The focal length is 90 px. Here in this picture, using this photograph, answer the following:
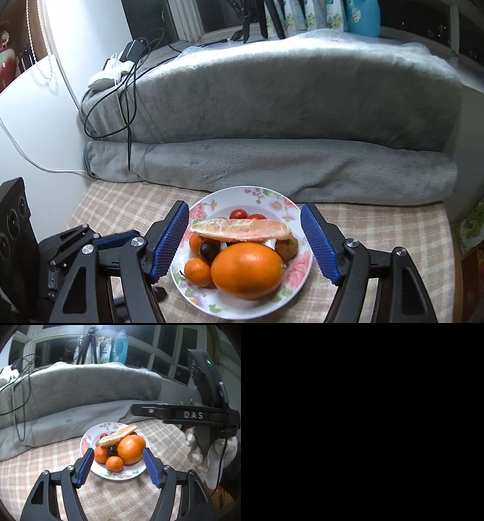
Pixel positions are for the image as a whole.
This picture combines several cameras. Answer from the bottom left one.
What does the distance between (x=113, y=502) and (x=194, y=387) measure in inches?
74.21

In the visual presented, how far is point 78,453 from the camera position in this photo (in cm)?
22.2

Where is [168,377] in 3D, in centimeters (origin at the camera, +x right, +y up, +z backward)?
(102.3, 99.1, -153.5)

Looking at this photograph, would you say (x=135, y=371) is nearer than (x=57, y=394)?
No

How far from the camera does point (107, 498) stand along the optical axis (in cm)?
14.6

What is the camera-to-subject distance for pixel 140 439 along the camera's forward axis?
0.20 m

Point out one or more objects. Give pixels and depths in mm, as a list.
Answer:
- floral plate (89,437): 236 mm
- peeled citrus segment (119,436): 211 mm
- dark grape (112,450): 188 mm

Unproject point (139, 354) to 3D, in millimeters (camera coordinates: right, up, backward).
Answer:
(295, 987, -996)

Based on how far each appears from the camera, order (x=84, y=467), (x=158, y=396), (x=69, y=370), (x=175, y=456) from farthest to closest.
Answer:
(x=158, y=396) > (x=175, y=456) > (x=69, y=370) > (x=84, y=467)

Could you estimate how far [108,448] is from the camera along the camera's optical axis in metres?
0.20

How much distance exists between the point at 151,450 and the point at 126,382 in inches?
9.56

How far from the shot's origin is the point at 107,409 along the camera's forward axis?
11.66 inches

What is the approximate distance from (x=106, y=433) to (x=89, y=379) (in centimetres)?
16.7

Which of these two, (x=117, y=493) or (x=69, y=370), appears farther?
(x=69, y=370)

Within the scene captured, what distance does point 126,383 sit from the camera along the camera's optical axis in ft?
1.00

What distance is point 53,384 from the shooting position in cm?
18.1

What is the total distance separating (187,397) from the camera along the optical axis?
0.69m

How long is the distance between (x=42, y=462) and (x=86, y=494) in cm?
14.0
